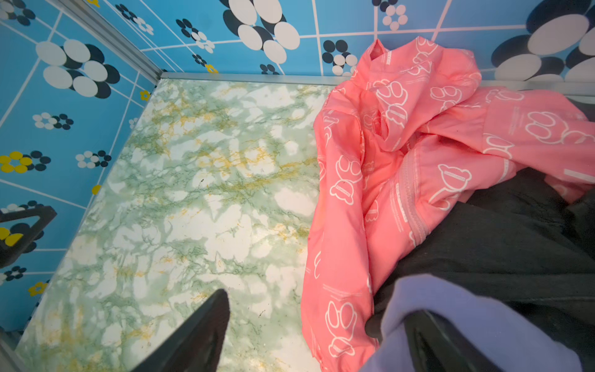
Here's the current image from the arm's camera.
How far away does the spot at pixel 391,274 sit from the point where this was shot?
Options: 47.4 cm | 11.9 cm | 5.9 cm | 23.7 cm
23.7 cm
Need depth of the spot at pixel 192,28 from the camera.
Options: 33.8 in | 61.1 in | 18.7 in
18.7 in
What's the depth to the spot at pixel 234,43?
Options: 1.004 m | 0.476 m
0.476 m
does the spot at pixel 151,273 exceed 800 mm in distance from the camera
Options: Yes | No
No
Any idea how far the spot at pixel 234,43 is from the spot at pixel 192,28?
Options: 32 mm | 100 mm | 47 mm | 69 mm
100 mm
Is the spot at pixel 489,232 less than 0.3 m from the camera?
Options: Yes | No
Yes
